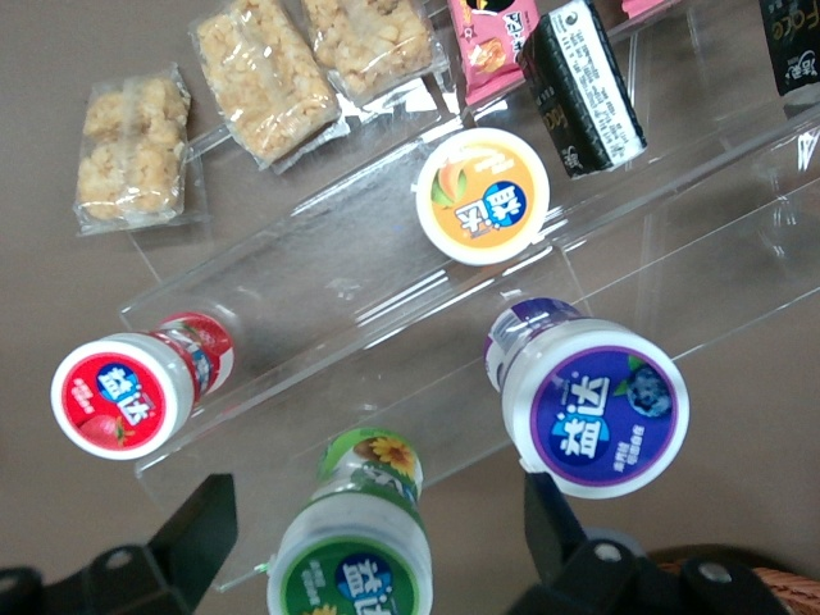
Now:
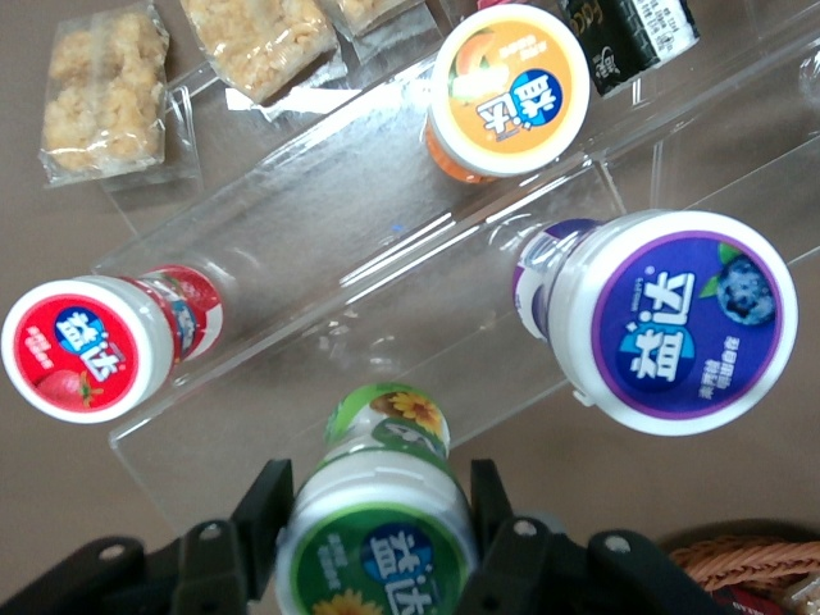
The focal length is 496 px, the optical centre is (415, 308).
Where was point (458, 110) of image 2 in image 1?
[439, 212]
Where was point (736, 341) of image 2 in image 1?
[641, 429]
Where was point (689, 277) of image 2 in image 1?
[606, 380]
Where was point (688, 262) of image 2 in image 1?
[605, 368]
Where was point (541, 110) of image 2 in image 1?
[508, 214]
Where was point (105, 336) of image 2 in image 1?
[139, 387]
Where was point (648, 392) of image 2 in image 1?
[574, 465]
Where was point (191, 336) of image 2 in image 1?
[207, 379]
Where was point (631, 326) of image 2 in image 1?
[560, 415]
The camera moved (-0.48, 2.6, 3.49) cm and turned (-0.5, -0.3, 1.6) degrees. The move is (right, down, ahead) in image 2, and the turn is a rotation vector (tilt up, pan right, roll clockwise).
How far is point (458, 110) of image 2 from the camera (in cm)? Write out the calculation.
In image 1: (439, 212)
Lens distortion: small
With the camera's turn undone = (439, 212) rotated by (0.5, 0.3, -1.6) degrees = (439, 207)
Disparity in y = 207 − 110 = 97 px
Pixels from centre = 207 − 308 = -101 px
Depth = (focal length × move down − pixels from centre × move ahead) ÷ disparity = (496 × 2.6 − (-101) × 3.49) ÷ 97 = (1289.6 − (-352.49)) ÷ 97 = 1642.09 ÷ 97 = 16.9 cm
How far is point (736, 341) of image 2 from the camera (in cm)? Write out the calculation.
In image 1: (641, 429)
Lens distortion: small
With the camera's turn undone = (641, 429) rotated by (0.5, 0.3, -1.6) degrees = (647, 418)
Disparity in x = 647 − 736 = -89 px
Pixels from centre = 647 − 415 = 232 px
Depth = (focal length × move right − pixels from centre × move ahead) ÷ disparity = (496 × (-0.48) − 232 × 3.49) ÷ (-89) = (-238.08 − 809.68) ÷ (-89) = -1047.76 ÷ (-89) = 11.8 cm
